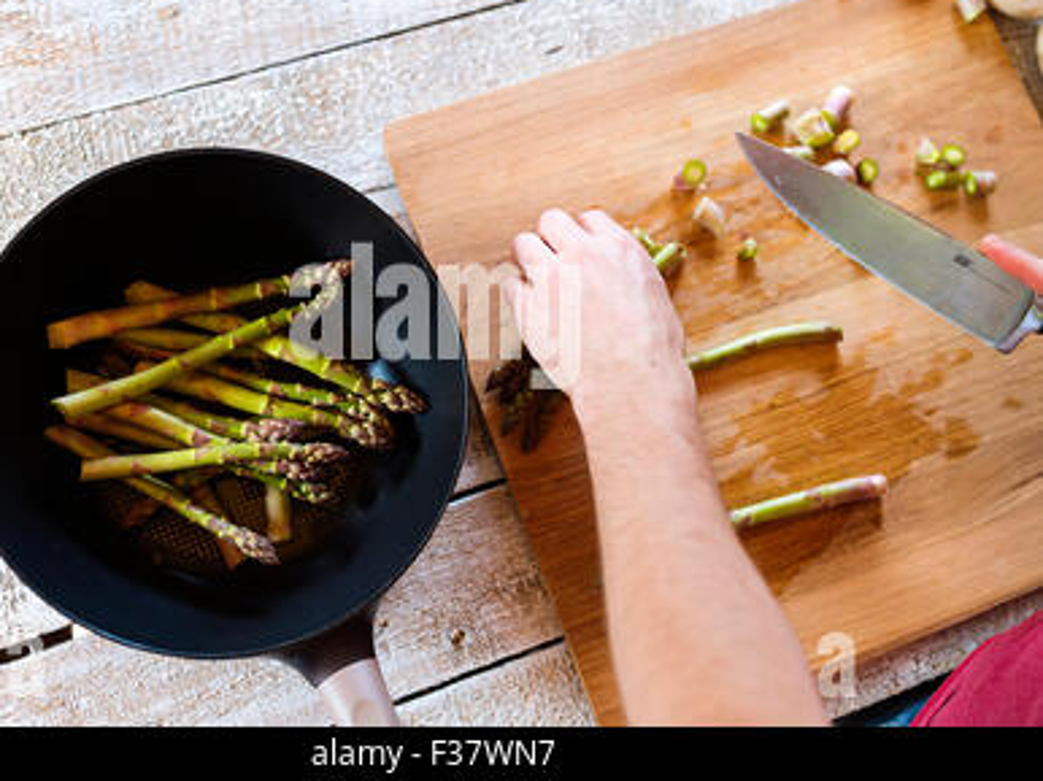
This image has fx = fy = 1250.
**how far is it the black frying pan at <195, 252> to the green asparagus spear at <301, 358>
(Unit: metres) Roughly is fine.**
I get 0.09 m.

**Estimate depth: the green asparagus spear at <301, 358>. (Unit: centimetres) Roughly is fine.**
It's 70 cm away.

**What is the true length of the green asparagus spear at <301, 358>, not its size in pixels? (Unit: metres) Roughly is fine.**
Roughly 0.18 m.

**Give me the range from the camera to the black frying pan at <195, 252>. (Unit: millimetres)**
About 712 mm.

